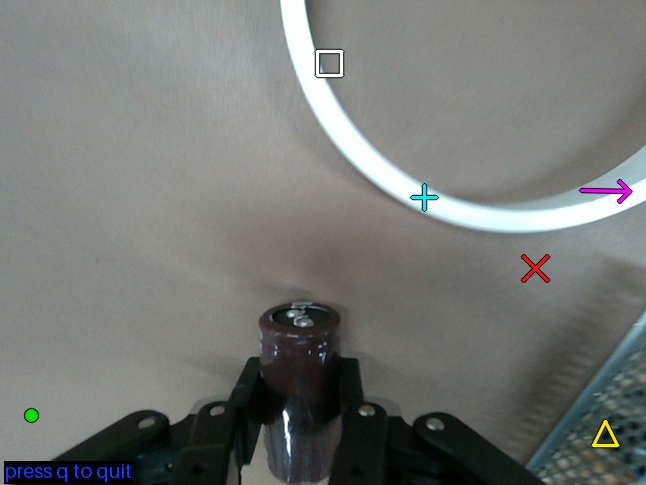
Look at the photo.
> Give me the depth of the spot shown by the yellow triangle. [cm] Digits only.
15.1
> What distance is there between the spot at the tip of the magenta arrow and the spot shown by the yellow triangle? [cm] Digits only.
9.4
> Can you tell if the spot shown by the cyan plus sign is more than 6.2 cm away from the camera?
yep
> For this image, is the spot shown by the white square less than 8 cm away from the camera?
nope
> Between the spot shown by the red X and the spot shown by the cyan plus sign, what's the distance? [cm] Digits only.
6.4
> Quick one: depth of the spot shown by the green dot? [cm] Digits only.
17.9
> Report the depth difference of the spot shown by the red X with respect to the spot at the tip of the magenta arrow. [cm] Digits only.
3.0
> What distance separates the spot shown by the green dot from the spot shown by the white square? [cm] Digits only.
20.3
